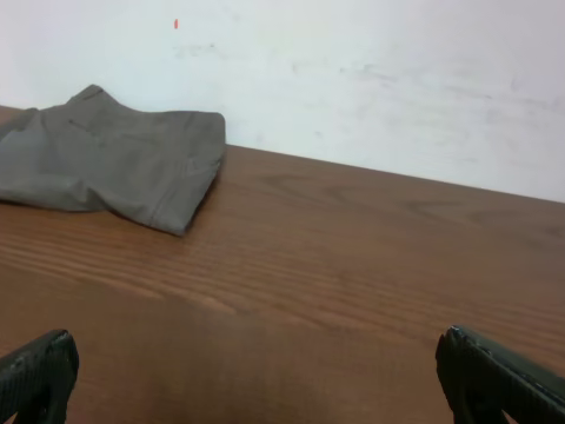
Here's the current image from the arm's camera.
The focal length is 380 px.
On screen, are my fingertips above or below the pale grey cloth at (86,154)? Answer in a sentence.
The fingertips appear below the pale grey cloth at (86,154) in the image.
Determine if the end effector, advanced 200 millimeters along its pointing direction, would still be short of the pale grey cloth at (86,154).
yes
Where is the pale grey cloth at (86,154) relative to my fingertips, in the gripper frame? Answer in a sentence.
Using the gripper's own axes, the move from the fingertips to the pale grey cloth at (86,154) is 0.21 meters to the left, 0.07 meters down and 0.38 meters forward.
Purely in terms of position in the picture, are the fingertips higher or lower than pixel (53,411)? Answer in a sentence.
The fingertips are higher in the picture.
